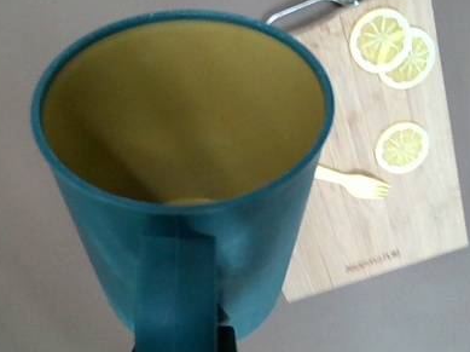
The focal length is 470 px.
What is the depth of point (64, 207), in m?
0.55
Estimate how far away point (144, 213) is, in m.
0.10
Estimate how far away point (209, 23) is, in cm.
14.1
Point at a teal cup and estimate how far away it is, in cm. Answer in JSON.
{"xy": [183, 121], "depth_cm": 16.4}
